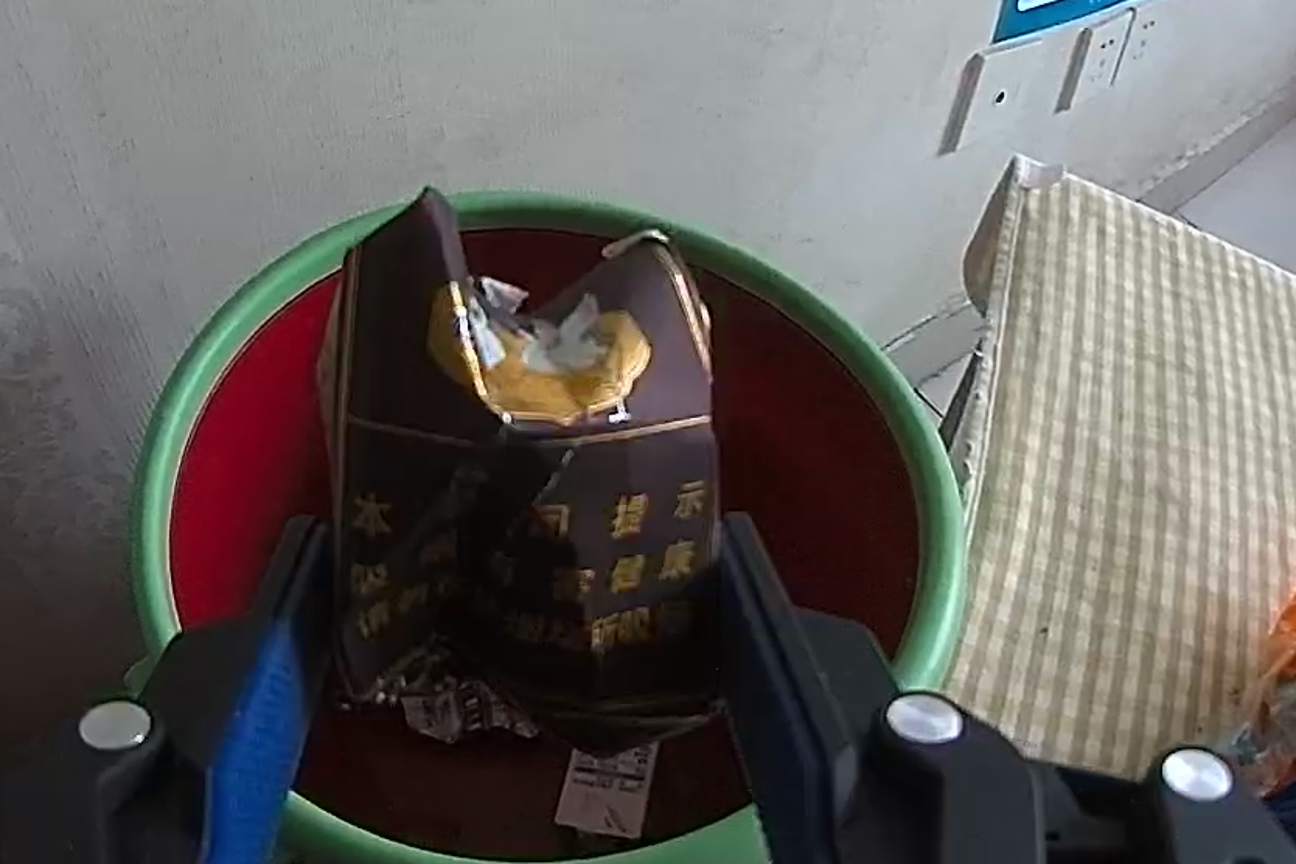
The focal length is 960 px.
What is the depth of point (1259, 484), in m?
0.28
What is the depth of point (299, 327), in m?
0.33
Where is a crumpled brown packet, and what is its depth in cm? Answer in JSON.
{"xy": [522, 473], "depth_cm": 9.1}
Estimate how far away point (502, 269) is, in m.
0.36
